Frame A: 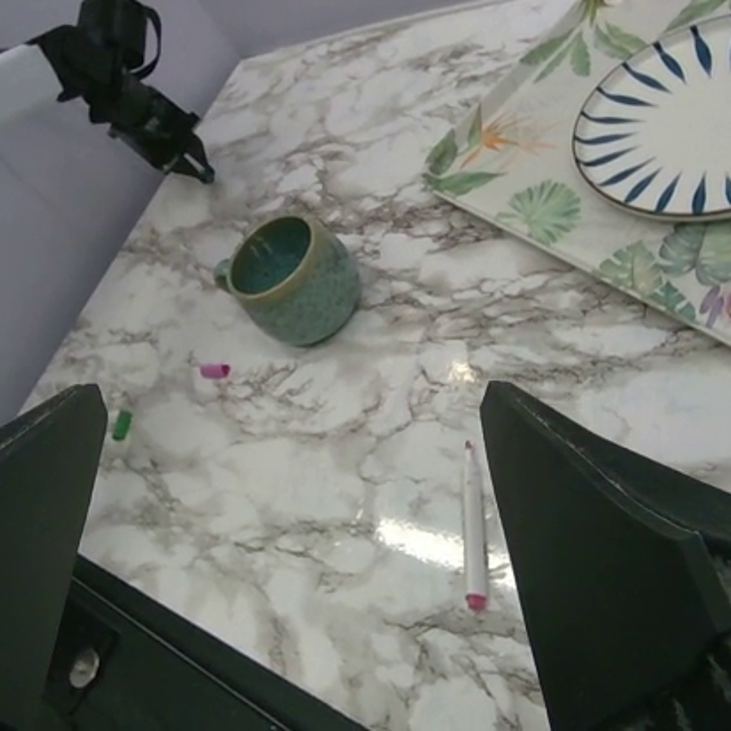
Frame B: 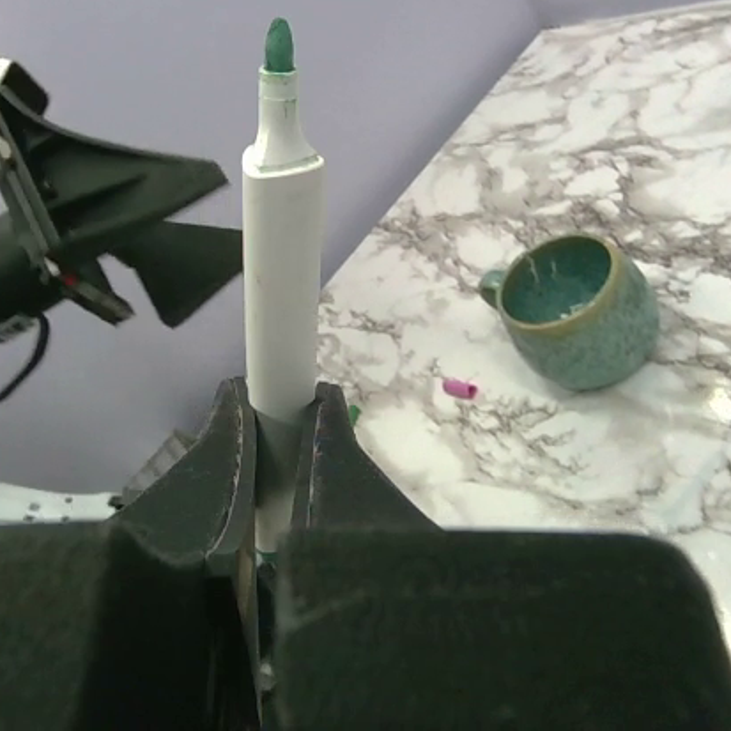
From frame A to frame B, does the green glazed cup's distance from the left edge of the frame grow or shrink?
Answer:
grow
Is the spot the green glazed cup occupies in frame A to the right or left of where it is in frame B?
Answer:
left
